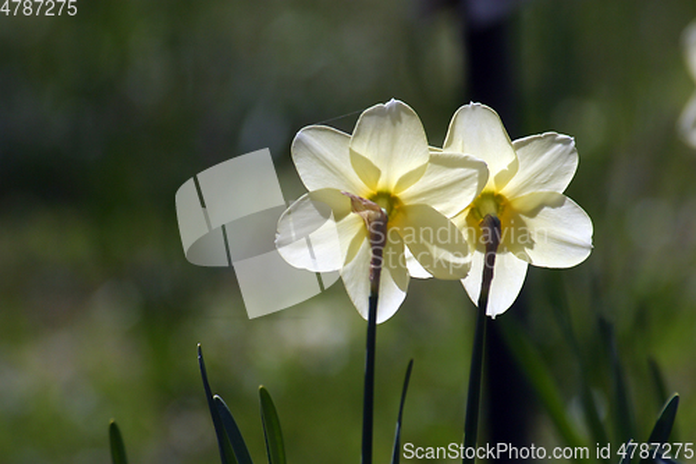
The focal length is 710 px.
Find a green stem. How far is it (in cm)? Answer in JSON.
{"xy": [479, 339], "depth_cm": 23.2}
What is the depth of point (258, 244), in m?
0.347
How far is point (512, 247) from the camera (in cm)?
27.4
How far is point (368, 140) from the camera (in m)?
0.257
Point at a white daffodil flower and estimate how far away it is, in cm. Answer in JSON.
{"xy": [390, 187], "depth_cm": 26.7}
